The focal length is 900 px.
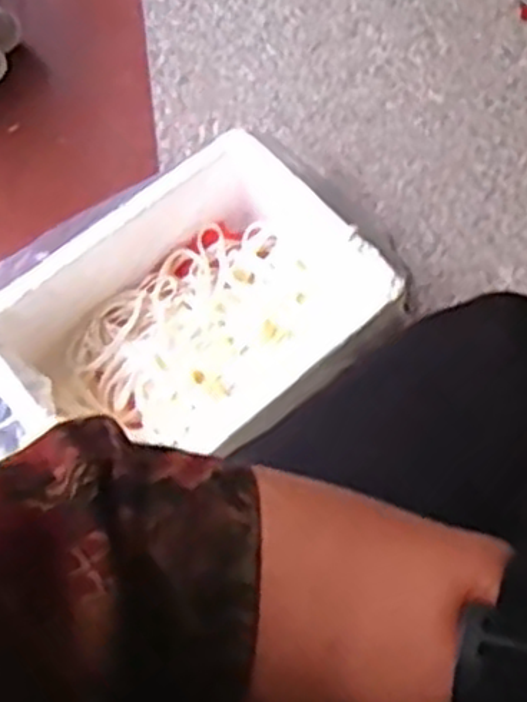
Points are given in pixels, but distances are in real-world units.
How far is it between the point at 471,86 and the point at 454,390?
2.289 feet

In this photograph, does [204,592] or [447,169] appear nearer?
[204,592]

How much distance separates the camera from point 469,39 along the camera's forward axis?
3.730 feet

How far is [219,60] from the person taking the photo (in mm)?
1161

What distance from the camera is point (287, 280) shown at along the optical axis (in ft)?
3.138

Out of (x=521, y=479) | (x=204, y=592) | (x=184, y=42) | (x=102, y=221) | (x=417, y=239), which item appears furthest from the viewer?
(x=184, y=42)

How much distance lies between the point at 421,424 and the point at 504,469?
53 millimetres

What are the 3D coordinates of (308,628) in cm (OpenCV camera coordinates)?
(1.4, 8.3, 28.4)

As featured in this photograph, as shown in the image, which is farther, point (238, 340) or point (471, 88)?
point (471, 88)

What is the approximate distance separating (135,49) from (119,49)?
0.021 meters

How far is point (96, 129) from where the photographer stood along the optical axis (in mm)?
1176

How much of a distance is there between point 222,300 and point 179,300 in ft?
0.150

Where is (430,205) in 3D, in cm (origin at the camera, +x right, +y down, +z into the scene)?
(19.7, -17.1, 104.4)

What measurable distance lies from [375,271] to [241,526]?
0.580 metres

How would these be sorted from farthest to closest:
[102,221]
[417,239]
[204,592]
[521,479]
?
[417,239], [102,221], [521,479], [204,592]

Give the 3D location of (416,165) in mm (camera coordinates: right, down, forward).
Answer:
(185, -225, 1069)

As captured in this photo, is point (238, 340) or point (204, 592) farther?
point (238, 340)

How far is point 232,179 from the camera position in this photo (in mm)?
944

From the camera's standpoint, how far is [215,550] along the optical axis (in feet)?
0.956

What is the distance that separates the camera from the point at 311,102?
1.118 metres

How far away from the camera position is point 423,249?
1.025m

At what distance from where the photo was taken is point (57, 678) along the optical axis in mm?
244

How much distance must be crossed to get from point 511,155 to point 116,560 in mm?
909
